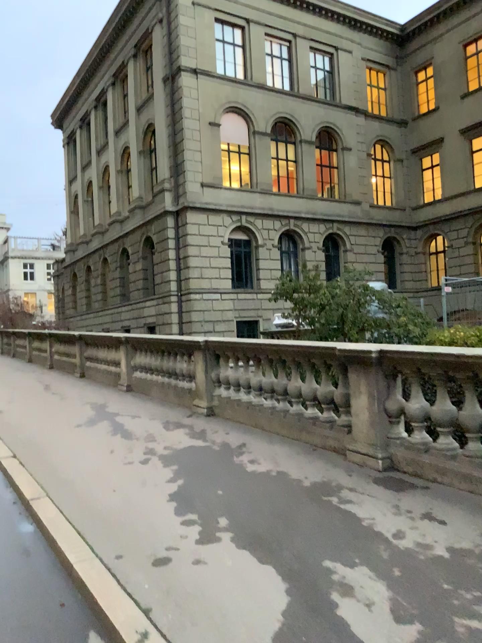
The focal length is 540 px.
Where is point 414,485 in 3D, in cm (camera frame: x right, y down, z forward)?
(135, 132, 414)

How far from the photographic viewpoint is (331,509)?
373 cm

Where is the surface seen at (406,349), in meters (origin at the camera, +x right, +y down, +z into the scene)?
(1.37, 0.29, 4.41)

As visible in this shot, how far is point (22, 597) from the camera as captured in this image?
9.59 ft

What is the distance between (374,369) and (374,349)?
199 millimetres

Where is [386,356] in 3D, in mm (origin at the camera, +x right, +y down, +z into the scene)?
(1263, 363, 4609)

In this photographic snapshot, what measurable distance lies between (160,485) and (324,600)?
2084mm

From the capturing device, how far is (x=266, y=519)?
11.9 feet

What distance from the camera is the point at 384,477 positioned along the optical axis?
4344mm

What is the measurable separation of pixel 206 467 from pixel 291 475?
2.61ft

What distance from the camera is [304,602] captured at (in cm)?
262

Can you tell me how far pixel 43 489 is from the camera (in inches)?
178

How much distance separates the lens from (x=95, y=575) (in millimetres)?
2988

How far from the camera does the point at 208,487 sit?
169 inches

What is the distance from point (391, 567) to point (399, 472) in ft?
5.22

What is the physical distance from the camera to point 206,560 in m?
3.10
